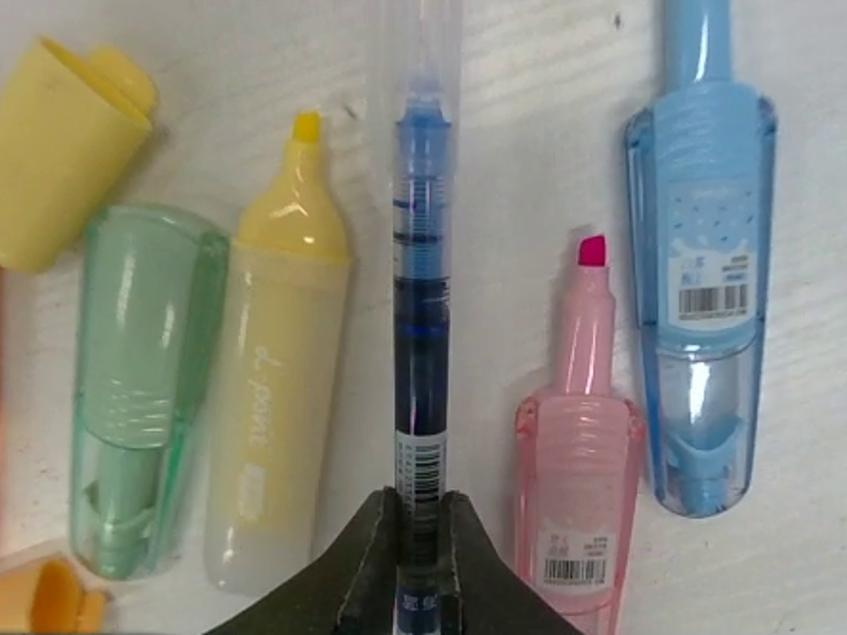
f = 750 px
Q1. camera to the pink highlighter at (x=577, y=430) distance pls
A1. ~6.1 inches.

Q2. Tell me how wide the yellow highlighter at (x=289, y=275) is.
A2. ~1.0 inches.

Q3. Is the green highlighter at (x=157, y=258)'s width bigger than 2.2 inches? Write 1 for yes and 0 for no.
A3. 0

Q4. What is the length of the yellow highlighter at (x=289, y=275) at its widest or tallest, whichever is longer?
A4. ~4.1 inches.

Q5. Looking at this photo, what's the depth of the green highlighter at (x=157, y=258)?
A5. ~5.7 inches.

